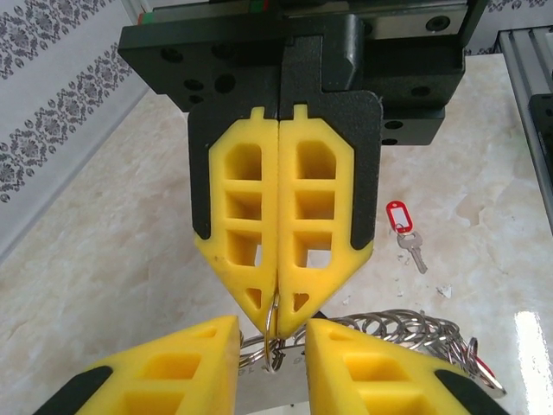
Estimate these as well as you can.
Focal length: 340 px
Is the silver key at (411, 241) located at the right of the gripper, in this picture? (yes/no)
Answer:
Yes.
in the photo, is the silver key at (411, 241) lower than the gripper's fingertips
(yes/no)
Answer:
No.
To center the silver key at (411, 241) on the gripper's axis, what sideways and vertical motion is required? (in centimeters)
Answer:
15.4 right; 12.5 down
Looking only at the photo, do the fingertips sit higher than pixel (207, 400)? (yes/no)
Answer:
Yes.
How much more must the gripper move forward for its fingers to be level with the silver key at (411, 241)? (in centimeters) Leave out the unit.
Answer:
25.5
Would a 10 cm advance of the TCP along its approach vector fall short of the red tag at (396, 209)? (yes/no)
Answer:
Yes.
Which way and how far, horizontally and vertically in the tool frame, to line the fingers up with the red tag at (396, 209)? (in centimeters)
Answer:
14.8 right; 10.7 down
